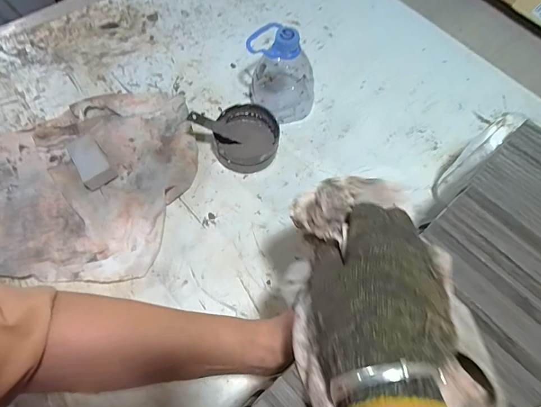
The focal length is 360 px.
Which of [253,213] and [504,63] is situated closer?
[253,213]

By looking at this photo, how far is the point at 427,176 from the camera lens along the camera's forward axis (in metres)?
0.54

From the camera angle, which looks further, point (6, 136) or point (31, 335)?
point (6, 136)

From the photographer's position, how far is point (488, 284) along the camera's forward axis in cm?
30.1

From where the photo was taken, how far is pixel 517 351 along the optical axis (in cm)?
27.9

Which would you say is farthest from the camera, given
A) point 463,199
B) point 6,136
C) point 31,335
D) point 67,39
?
point 67,39

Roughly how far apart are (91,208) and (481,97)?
24.99 inches

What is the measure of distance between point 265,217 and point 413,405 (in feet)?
1.06

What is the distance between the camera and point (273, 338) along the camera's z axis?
0.30 m

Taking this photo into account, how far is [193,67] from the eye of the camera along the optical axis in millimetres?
609

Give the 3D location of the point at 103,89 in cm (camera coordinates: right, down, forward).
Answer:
(-26.1, -17.8, 56.7)

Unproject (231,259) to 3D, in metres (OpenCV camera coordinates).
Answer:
(-0.049, 0.070, 0.454)

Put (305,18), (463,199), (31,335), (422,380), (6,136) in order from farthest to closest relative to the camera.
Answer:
(305,18) → (6,136) → (463,199) → (31,335) → (422,380)

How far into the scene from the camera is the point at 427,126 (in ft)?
1.91

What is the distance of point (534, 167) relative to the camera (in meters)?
0.36

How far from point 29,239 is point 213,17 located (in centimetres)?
48.2

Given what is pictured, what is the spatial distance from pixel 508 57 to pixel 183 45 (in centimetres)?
59.4

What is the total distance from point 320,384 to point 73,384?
0.657 feet

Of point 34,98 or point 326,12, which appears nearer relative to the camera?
point 34,98

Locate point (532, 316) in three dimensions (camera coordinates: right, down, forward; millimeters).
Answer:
(211, 91, 292)

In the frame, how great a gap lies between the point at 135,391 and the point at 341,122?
453 mm

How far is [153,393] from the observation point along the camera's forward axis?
0.38 metres

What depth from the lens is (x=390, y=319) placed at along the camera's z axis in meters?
0.20
